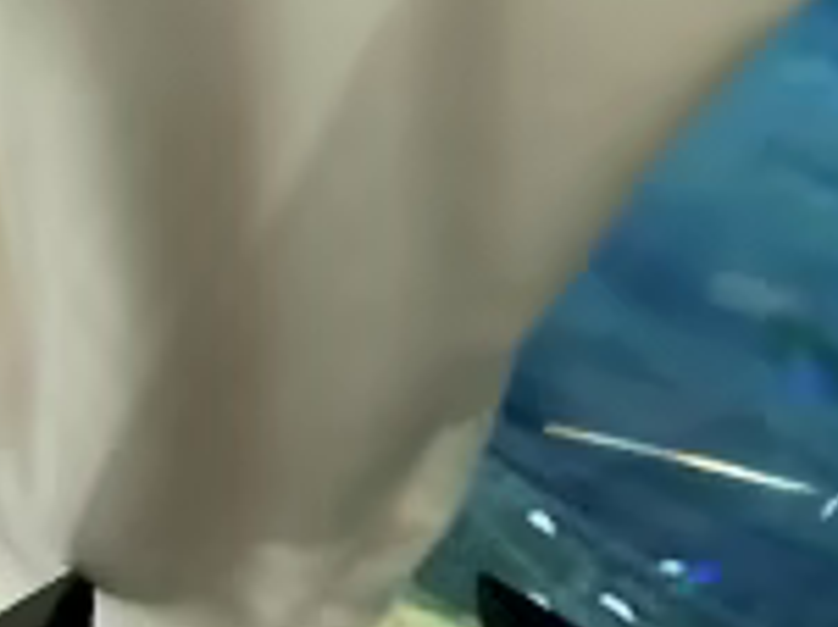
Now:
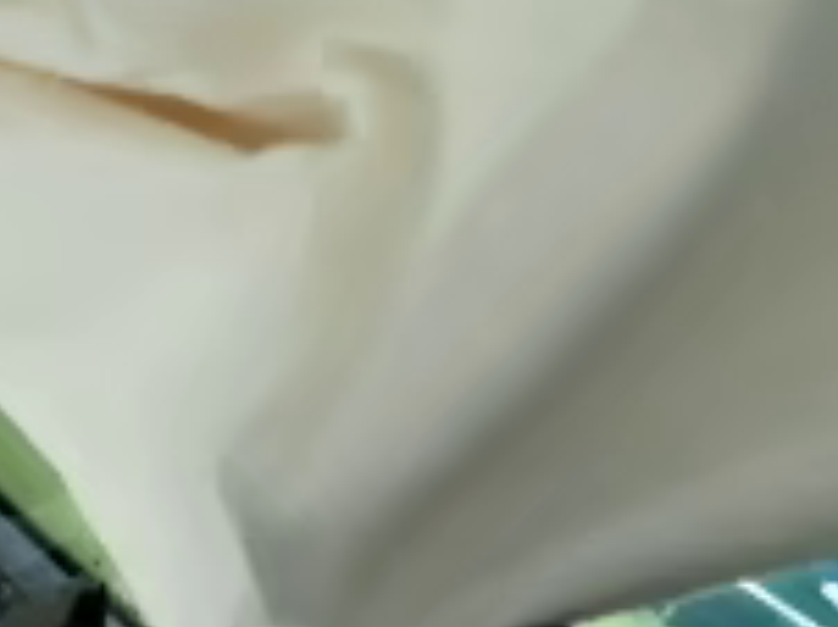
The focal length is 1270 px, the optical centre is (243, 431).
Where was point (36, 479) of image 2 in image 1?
out of view
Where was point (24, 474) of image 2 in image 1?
out of view
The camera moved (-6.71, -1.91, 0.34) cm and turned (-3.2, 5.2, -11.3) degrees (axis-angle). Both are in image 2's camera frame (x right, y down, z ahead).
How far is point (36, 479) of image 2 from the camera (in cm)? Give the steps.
Match in image 1: out of view, so can't triangulate
Depth by eye ≈ 32.2 cm
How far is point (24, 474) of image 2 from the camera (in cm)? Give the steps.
Match in image 1: out of view, so can't triangulate
Depth by eye ≈ 32.4 cm
